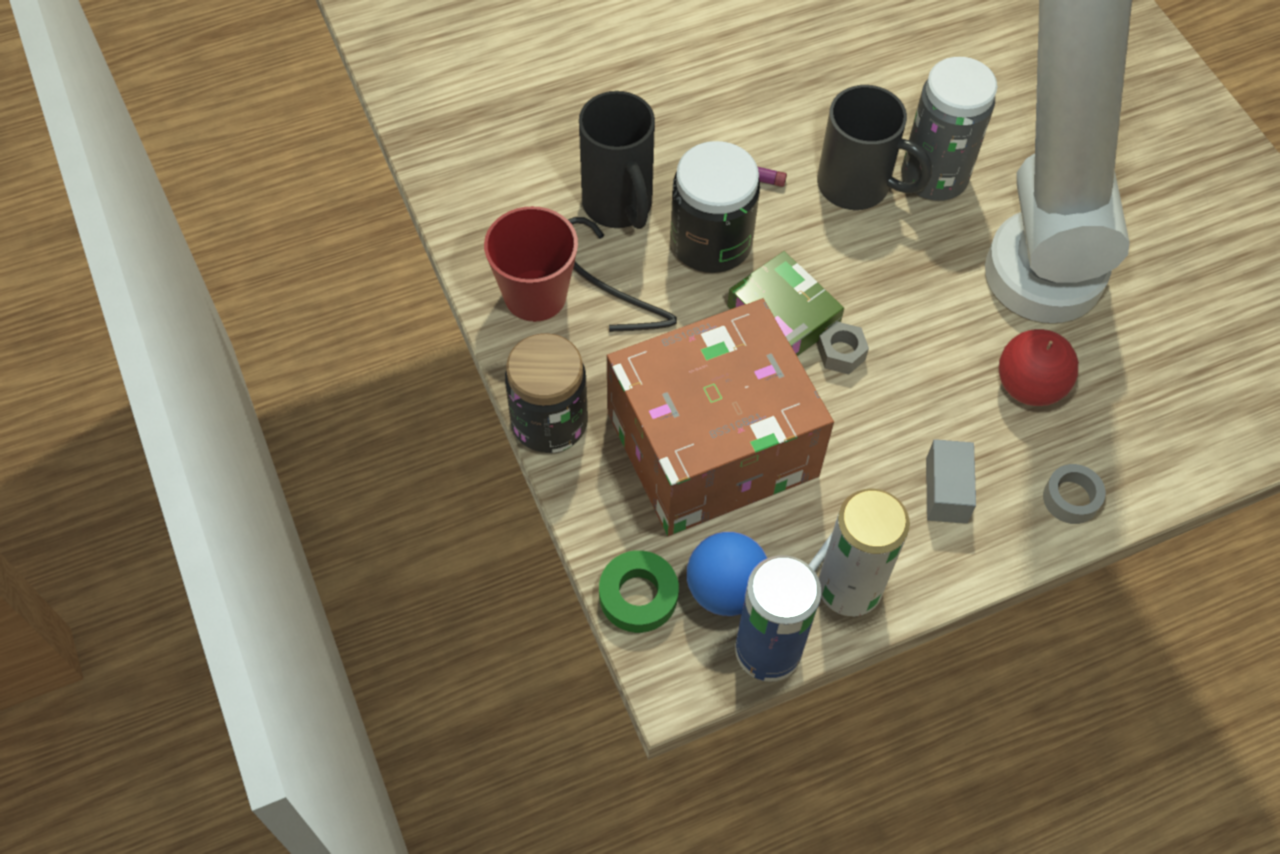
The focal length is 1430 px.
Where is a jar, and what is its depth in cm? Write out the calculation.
Position in the image: (951, 125)
Edge pixels: (925, 197), (971, 59)
Size in pixels = √((971 − 925)² + (197 − 59)²) = 145 px
Real size ≈ 13.8 cm
Depth = focal length × real size / size in pixels = 1430 × 13.8 / 145 = 136.1 cm
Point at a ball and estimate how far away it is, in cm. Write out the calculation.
Position in the image: (723, 571)
Edge pixels: (705, 608), (739, 533)
Size in pixels = √((739 − 705)² + (608 − 533)²) = 82 px
Real size ≈ 6.4 cm
Depth = focal length × real size / size in pixels = 1430 × 6.4 / 82 = 111.6 cm
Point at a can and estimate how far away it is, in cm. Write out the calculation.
Position in the image: (777, 617)
Edge pixels: (742, 611), (811, 625)
Size in pixels = √((811 − 742)² + (625 − 611)²) = 70 px
Real size ≈ 5.1 cm
Depth = focal length × real size / size in pixels = 1430 × 5.1 / 70 = 104.2 cm
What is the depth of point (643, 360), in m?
1.159
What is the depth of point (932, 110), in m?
1.268
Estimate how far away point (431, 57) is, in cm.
144.5
